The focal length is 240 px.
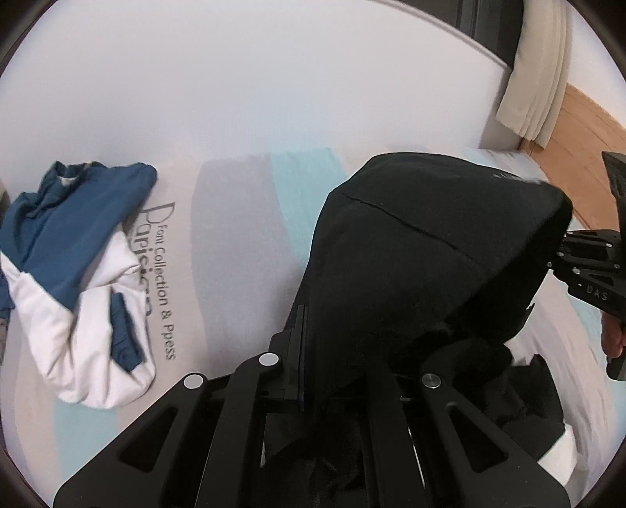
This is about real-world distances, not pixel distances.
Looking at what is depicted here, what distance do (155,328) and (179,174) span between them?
30.6 cm

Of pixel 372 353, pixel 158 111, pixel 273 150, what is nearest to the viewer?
pixel 372 353

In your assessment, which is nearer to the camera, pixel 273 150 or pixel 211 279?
pixel 211 279

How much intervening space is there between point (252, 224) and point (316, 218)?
101 millimetres

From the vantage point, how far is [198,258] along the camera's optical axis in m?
0.310

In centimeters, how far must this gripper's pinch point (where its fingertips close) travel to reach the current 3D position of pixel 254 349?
15.5

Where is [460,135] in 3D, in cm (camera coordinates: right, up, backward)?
(52.8, 43.0, -63.8)

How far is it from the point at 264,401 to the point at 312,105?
0.542 metres

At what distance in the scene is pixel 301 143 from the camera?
0.510 m

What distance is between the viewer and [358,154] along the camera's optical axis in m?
0.509

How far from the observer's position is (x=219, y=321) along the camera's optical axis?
27.0 centimetres

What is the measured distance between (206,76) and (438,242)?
48.9 centimetres

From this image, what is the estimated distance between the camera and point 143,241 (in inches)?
11.86

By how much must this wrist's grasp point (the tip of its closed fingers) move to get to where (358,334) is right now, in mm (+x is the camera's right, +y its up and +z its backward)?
(16, 10, 58)

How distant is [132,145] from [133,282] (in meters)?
0.318

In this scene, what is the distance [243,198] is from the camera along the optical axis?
38.2 cm

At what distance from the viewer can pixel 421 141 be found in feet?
2.012

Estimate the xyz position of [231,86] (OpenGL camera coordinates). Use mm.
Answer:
(-153, 336, -361)

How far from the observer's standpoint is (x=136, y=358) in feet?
0.661

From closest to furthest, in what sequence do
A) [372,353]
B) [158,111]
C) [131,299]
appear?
[372,353] < [131,299] < [158,111]

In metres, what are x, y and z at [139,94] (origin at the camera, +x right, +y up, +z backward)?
(-0.328, 0.314, -0.288)

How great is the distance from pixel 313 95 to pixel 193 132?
0.267m

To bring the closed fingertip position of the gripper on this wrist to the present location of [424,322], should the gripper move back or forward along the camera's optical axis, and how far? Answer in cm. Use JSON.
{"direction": "back", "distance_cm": 6.7}

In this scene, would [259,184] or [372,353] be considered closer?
[372,353]

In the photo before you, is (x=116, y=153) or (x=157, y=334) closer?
(x=157, y=334)

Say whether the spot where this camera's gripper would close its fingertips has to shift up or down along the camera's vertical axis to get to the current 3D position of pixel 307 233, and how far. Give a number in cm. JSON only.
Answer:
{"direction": "up", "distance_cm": 7.1}

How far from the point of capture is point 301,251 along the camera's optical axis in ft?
1.106
